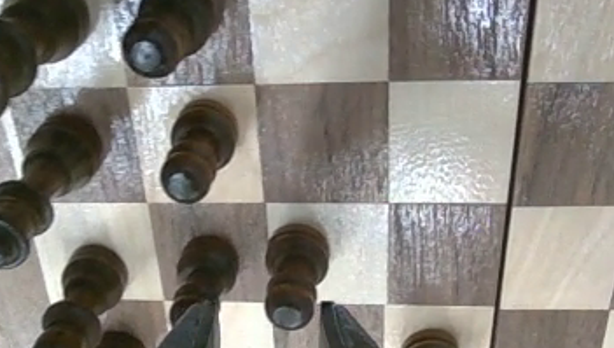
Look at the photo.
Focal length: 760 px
distance from camera to pixel <392, 84> (m)? A rough figure will do.

Pixel <392, 84> sits about 0.17 m away.

In this picture, how far from the camera is pixel <177, 184> (m)? A rough figure will do.

The camera is 0.15 m from pixel <177, 184>.

what is distance of pixel <602, 285> to the camera
[m] A rough figure will do.

It's 0.19 m away.

Please report the distance between the lens and pixel <331, 160>. [m] A rough figure will do.

Somewhere near 0.18 m.

Is pixel <249, 147> more distant from the camera than 0.42 m? Yes or no?

No

Depth reading at pixel <336, 158> (m)? A rough figure will do.

It's 0.18 m away.

